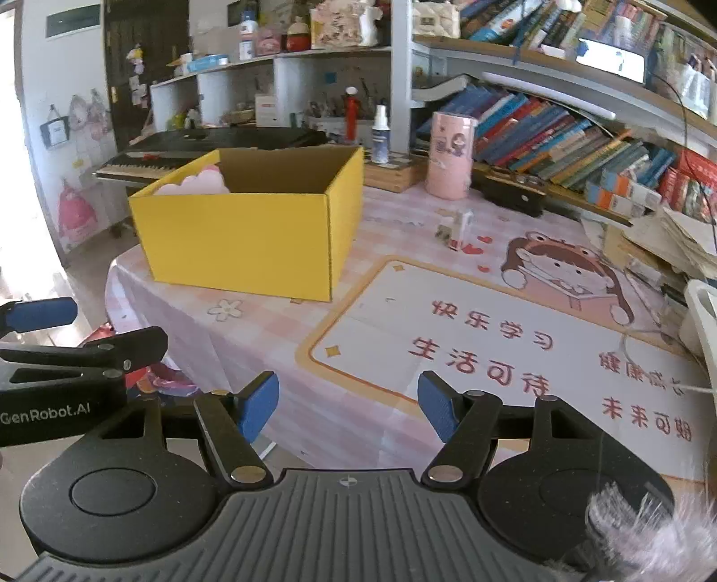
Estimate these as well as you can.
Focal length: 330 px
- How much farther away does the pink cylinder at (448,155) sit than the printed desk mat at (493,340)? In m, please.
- The pink cylinder at (448,155) is 0.244 meters farther back.
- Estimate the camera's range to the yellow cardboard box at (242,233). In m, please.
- Roughly 0.314 meters from the viewpoint.
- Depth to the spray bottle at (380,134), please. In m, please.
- It's 0.585 meters away.
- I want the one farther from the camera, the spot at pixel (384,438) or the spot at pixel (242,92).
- The spot at pixel (242,92), by depth.
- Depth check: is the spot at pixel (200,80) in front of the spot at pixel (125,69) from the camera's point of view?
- yes
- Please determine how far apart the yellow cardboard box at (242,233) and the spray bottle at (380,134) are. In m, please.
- roughly 0.403 meters
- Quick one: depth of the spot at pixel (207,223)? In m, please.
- The camera is 0.313 meters from the spot at pixel (207,223).
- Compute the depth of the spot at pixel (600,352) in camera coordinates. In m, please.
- 0.282 meters.
